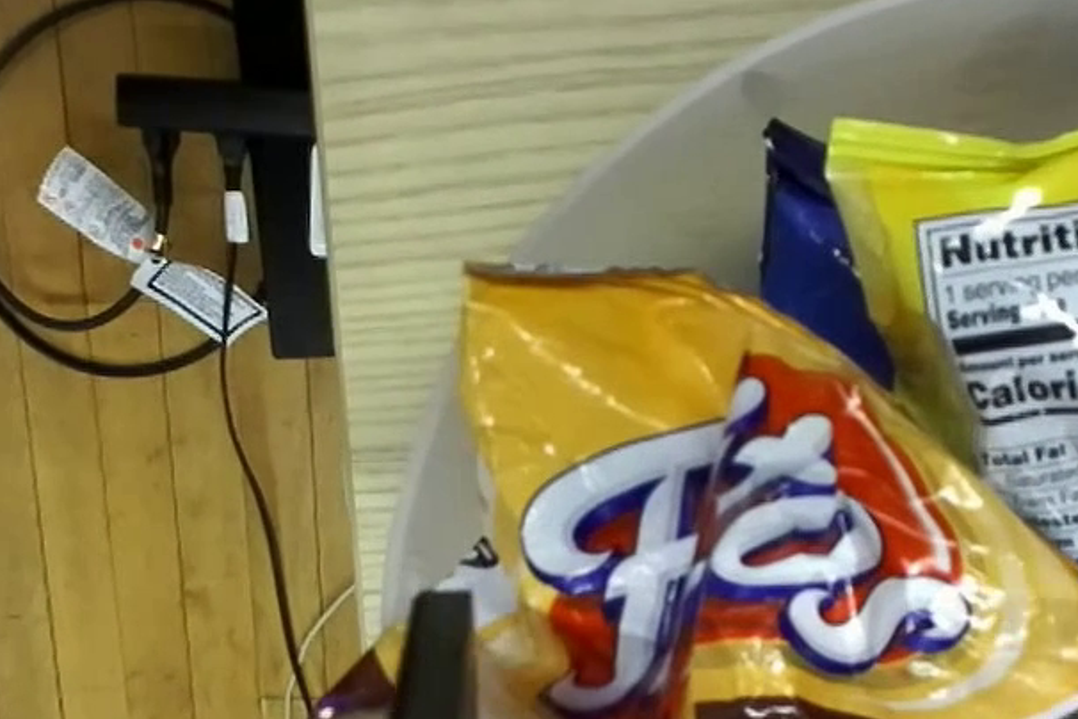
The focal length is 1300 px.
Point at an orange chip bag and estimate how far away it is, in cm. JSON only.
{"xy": [796, 604], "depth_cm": 17.3}
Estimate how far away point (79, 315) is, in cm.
107.4
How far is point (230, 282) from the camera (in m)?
0.966
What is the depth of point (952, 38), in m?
0.182
